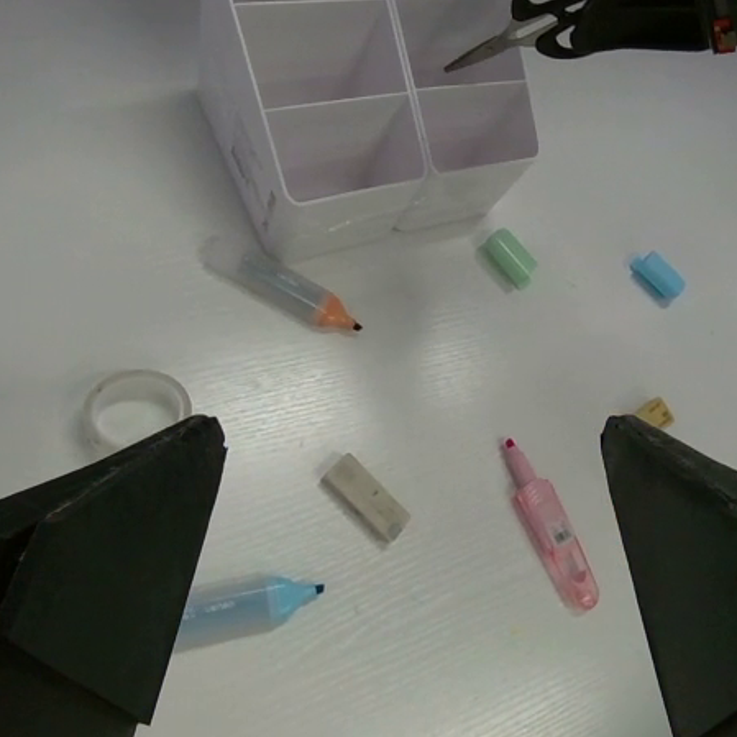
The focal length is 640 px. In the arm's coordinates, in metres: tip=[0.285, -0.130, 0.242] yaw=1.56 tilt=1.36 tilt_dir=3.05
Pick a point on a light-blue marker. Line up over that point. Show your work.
Light-blue marker: pixel (243, 606)
Going straight down, the gripper lands at: (269, 563)
Offset right in the picture ≈ -0.013 m
Offset up in the picture ≈ -0.022 m
Picture right, in the arm's axes = (cos(yaw), sin(yaw)) = (cos(1.56), sin(1.56)) = (0.011, 1.000)
Picture up, in the arm's axes = (-sin(yaw), cos(yaw)) = (-1.000, 0.011)
Move = offset right × picture right + offset up × picture up = -0.013 × (0.011, 1.000) + (-0.022) × (-1.000, 0.011) = (0.022, -0.013) m
Goal = tip + move = (0.285, -0.130) + (0.022, -0.013) = (0.307, -0.143) m
Distance to move = √(0.022² + (-0.013)²) = 0.026 m
Lined up to begin with (within 0.02 m)? 0.026 ≥ 0.02, so no
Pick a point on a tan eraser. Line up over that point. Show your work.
Tan eraser: pixel (363, 498)
Going straight down, the gripper lands at: (269, 563)
Offset right in the picture ≈ 0.048 m
Offset up in the picture ≈ 0.038 m
Picture right, in the arm's axes = (cos(yaw), sin(yaw)) = (cos(1.56), sin(1.56)) = (0.011, 1.000)
Picture up, in the arm's axes = (-sin(yaw), cos(yaw)) = (-1.000, 0.011)
Move = offset right × picture right + offset up × picture up = 0.048 × (0.011, 1.000) + 0.038 × (-1.000, 0.011) = (-0.037, 0.048) m
Goal = tip + move = (0.285, -0.130) + (-0.037, 0.048) = (0.248, -0.082) m
Distance to move = √((-0.037)² + 0.048²) = 0.061 m
Lined up to begin with (within 0.02 m)? 0.061 ≥ 0.02, so no
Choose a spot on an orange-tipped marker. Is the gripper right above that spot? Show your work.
Orange-tipped marker: pixel (297, 291)
Going straight down, the gripper lands at: (269, 563)
Offset right in the picture ≈ -0.003 m
Offset up in the picture ≈ 0.159 m
Picture right, in the arm's axes = (cos(yaw), sin(yaw)) = (cos(1.56), sin(1.56)) = (0.011, 1.000)
Picture up, in the arm's axes = (-sin(yaw), cos(yaw)) = (-1.000, 0.011)
Move = offset right × picture right + offset up × picture up = -0.003 × (0.011, 1.000) + 0.159 × (-1.000, 0.011) = (-0.159, -0.001) m
Goal = tip + move = (0.285, -0.130) + (-0.159, -0.001) = (0.126, -0.131) m
Distance to move = √((-0.159)² + (-0.001)²) = 0.159 m
Lined up (within 0.02 m)? 0.159 ≥ 0.02, so no
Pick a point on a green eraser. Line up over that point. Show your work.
Green eraser: pixel (509, 256)
Going straight down, the gripper lands at: (269, 563)
Offset right in the picture ≈ 0.144 m
Offset up in the picture ≈ 0.219 m
Picture right, in the arm's axes = (cos(yaw), sin(yaw)) = (cos(1.56), sin(1.56)) = (0.011, 1.000)
Picture up, in the arm's axes = (-sin(yaw), cos(yaw)) = (-1.000, 0.011)
Move = offset right × picture right + offset up × picture up = 0.144 × (0.011, 1.000) + 0.219 × (-1.000, 0.011) = (-0.217, 0.146) m
Goal = tip + move = (0.285, -0.130) + (-0.217, 0.146) = (0.068, 0.016) m
Distance to move = √((-0.217)² + 0.146²) = 0.262 m
Lined up to begin with (within 0.02 m)? 0.262 ≥ 0.02, so no
